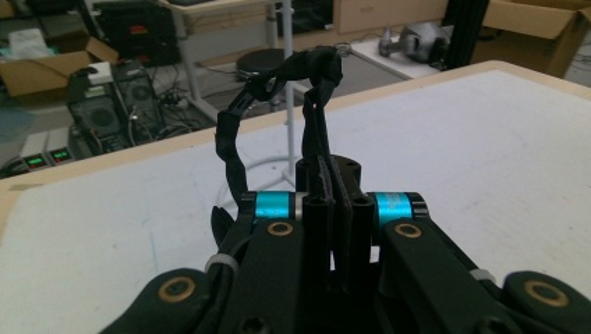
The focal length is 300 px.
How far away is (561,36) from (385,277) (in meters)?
2.122

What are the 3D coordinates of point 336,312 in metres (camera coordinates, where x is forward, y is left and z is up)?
(0.081, -0.011, -0.039)

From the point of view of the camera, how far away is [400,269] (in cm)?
6.3

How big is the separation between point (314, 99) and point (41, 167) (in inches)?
64.34

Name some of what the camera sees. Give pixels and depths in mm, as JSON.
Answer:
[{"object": "white mat", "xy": [488, 139], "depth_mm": 399}, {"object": "black strap", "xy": [294, 68], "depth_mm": 126}]

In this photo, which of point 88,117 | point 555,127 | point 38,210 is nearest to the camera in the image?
point 38,210

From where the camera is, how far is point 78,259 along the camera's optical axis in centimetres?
26.8

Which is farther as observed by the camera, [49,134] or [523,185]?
[49,134]

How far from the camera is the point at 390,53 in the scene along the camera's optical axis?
2.549 m

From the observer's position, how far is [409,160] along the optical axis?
0.370 m

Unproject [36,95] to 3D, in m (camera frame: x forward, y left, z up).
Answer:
(1.980, 1.708, 0.475)

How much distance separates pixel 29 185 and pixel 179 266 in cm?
26.9

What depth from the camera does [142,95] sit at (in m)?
1.506

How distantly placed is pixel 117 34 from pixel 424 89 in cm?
256.8

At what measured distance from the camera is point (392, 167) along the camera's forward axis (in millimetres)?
359

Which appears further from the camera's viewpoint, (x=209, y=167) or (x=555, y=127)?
(x=555, y=127)

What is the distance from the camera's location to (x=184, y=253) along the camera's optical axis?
0.885ft

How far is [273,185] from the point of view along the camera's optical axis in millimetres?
340
